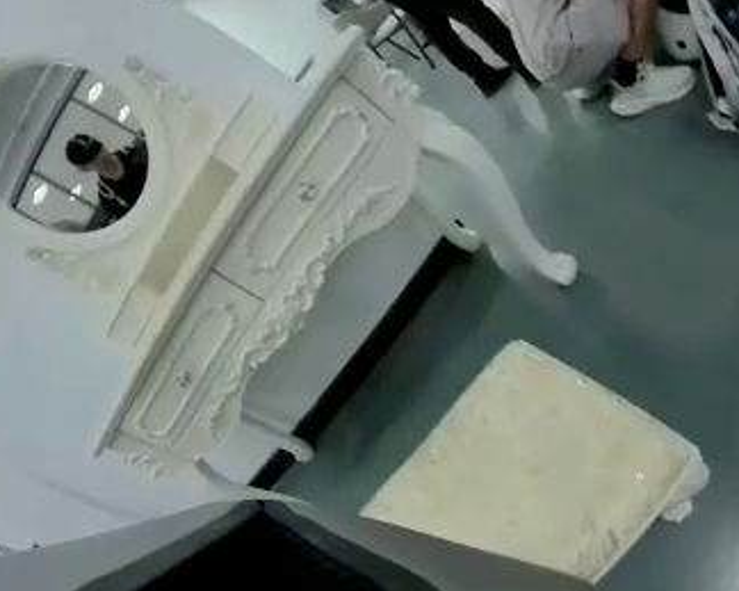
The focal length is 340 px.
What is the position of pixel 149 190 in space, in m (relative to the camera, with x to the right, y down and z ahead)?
(-0.547, -0.287, 0.750)

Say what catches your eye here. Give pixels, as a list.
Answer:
- stool (539, 452)

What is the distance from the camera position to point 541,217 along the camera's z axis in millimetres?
1043

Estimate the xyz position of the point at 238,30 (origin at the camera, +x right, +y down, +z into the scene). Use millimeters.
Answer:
(-1040, -2484, 2635)

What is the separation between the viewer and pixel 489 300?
103.1cm

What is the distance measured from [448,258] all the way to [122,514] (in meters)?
1.589

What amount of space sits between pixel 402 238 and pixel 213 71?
0.723m

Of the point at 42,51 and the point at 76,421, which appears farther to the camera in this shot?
the point at 76,421

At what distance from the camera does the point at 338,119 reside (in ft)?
1.764

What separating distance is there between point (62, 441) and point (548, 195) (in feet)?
5.889

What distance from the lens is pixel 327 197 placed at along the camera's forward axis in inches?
22.54

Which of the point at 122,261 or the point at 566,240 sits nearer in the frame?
the point at 122,261

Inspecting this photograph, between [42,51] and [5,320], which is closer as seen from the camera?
[42,51]

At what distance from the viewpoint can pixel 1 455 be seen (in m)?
0.696

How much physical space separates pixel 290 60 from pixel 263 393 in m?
3.137

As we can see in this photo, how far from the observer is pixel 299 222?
22.61 inches

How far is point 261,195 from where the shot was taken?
1.747 ft

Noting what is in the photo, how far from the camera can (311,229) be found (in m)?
0.586
